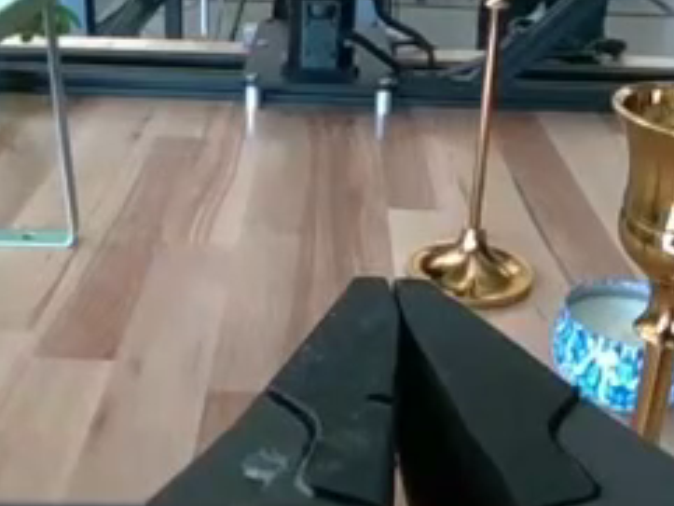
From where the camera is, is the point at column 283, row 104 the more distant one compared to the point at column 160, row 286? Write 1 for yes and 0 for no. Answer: 1
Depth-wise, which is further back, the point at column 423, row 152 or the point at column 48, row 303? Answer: point at column 423, row 152
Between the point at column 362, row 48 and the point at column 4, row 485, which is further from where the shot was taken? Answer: point at column 362, row 48
